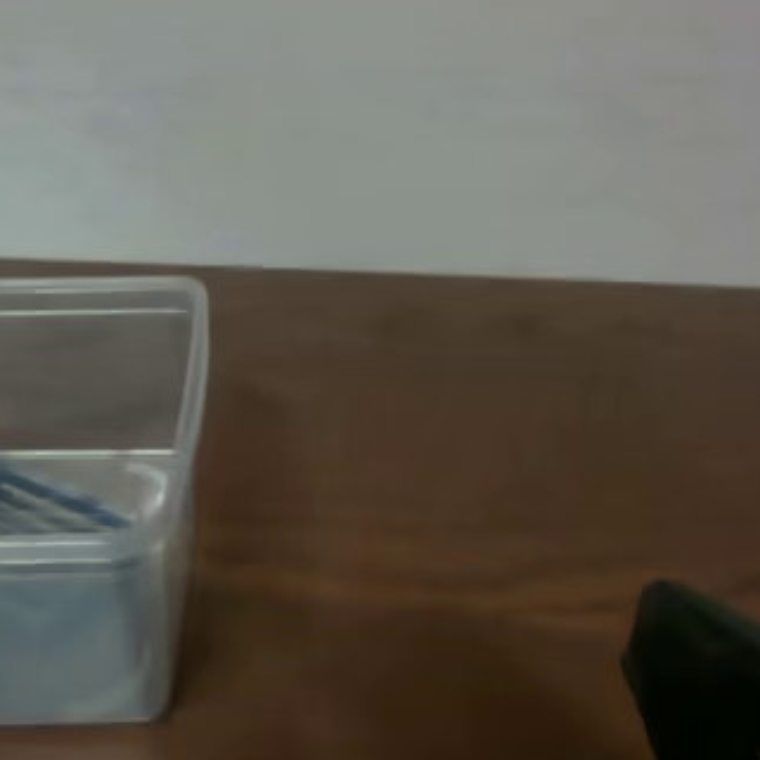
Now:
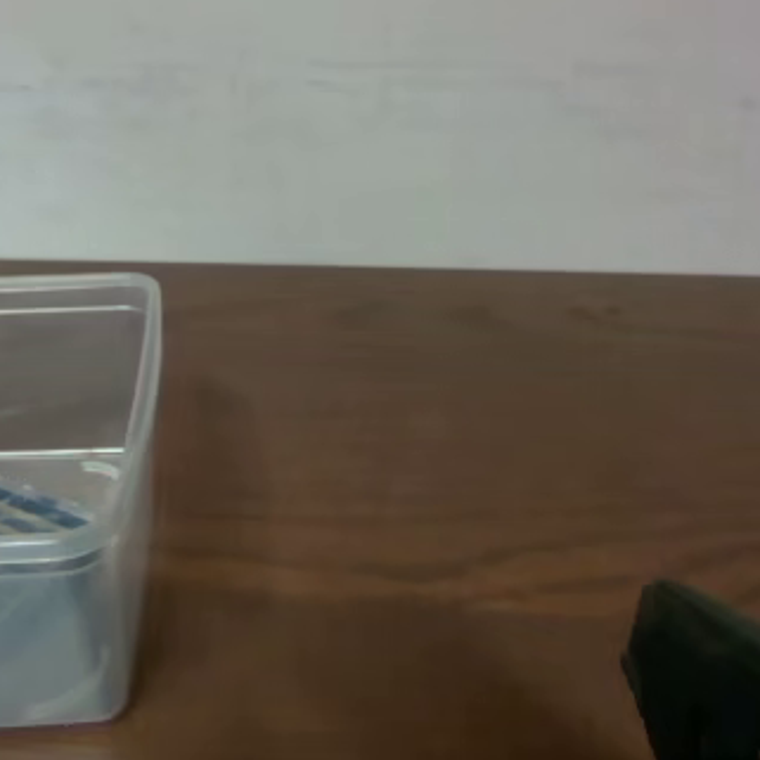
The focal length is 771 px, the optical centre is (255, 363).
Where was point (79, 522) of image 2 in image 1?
[122, 522]
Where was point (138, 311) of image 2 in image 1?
[185, 314]
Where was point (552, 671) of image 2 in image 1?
[599, 689]
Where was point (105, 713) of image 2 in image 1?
[146, 714]
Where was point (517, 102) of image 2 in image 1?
[567, 111]
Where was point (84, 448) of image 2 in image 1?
[127, 449]
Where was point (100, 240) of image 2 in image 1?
[144, 243]
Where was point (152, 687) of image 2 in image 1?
[193, 690]
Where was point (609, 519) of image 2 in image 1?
[658, 536]
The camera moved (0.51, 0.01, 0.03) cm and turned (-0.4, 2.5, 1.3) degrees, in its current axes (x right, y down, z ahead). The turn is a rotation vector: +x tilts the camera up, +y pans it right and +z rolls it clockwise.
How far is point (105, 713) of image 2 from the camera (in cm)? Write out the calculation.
Same point in image 1: (146, 714)
Lens distortion: small
Without the rotation = (146, 714) rotated by (0.4, -2.5, -1.3) degrees = (120, 713)
Parallax in x = 120 − 105 = 15 px
Pixels from centre = 120 − 255 = -135 px
Depth = (focal length × move right − pixels from centre × move ahead) ÷ parallax = (771 × 0.51 − (-135) × 0.03) ÷ 15 = (393.21 − (-4.05)) ÷ 15 = 397.26 ÷ 15 = 26.5 cm
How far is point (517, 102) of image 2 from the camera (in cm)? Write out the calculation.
Same point in image 1: (567, 111)
Lens distortion: small
Without the rotation = (567, 111) rotated by (0.4, -2.5, -1.3) degrees = (523, 103)
Parallax in x = 523 − 517 = 6 px, too small to triangulate
Depth ≈ 53.8 cm
